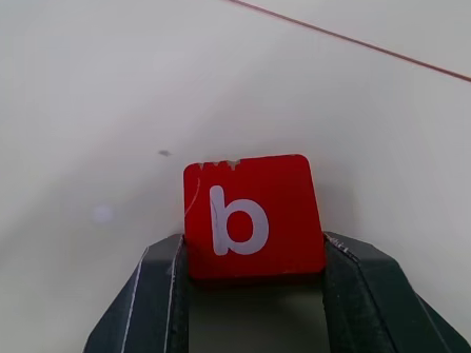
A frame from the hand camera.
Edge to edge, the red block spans 3 cm.
